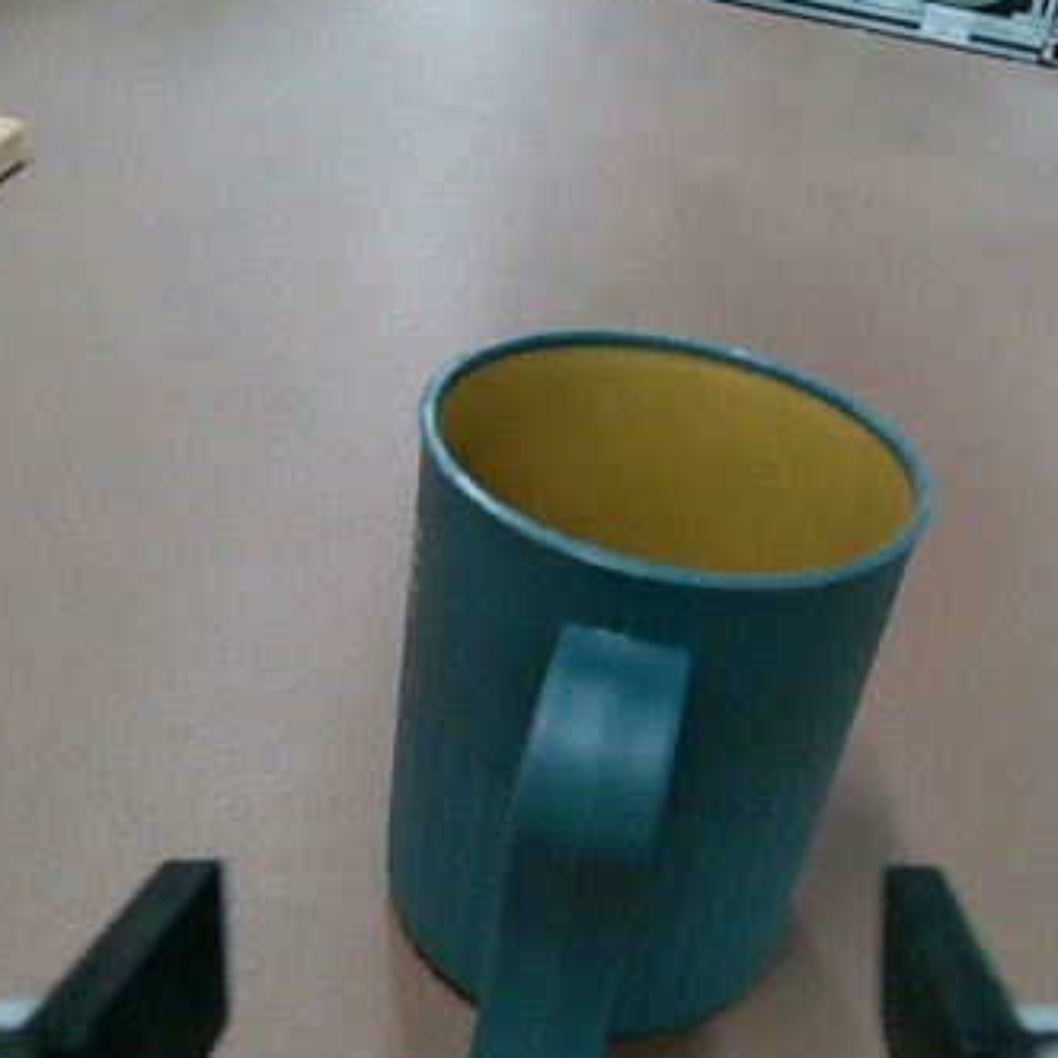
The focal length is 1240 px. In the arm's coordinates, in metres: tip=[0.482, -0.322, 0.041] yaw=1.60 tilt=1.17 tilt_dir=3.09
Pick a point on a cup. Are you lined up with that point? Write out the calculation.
Cup: pixel (669, 532)
Going straight down, the gripper lands at: (555, 894)
Error right in the picture ≈ 0.018 m
Error up in the picture ≈ 0.091 m
Picture right, in the arm's axes = (cos(yaw), sin(yaw)) = (cos(1.60), sin(1.60)) = (-0.029, 1.000)
Picture up, in the arm's axes = (-sin(yaw), cos(yaw)) = (-1.000, -0.029)
Move = error right × picture right + error up × picture up = 0.018 × (-0.029, 1.000) + 0.091 × (-1.000, -0.029) = (-0.092, 0.015) m
New position = tip + move = (0.482, -0.322) + (-0.092, 0.015) = (0.390, -0.307) m
Distance to move = √((-0.092)² + 0.015²) = 0.093 m
Lined up (within 0.02 m)? 0.093 ≥ 0.02, so no
